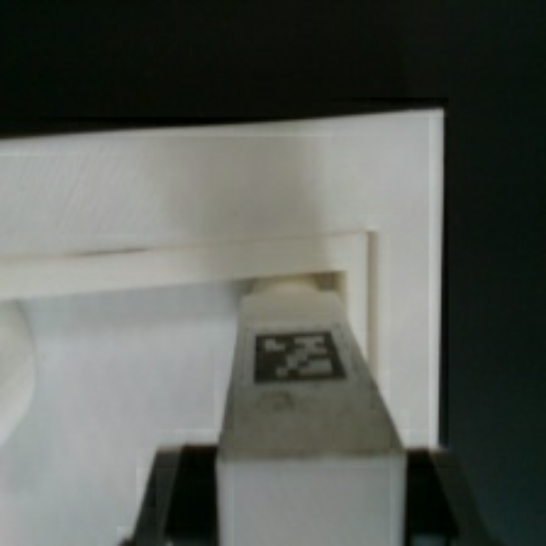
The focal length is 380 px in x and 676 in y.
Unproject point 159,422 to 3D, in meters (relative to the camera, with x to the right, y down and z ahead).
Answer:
(-0.048, 0.036, 0.158)

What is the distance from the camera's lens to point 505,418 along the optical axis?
0.163 metres

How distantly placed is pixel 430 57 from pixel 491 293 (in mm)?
59

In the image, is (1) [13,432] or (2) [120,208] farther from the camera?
(1) [13,432]

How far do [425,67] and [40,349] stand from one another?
162 millimetres

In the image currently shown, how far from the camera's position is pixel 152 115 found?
0.144m

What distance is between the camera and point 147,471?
16.1cm

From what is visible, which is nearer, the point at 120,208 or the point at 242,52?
the point at 120,208

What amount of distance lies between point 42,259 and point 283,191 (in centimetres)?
7.8

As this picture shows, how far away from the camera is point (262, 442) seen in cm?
6.4

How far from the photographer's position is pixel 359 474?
63 millimetres

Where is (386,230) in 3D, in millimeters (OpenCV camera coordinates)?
(35, -7, 124)

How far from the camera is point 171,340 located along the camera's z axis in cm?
15.4

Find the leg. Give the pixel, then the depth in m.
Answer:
(298, 403), 0.072 m

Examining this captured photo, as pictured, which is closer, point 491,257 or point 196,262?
point 196,262

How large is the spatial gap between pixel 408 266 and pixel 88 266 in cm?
10.3

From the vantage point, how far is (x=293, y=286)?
5.05 inches

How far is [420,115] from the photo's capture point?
0.396 feet
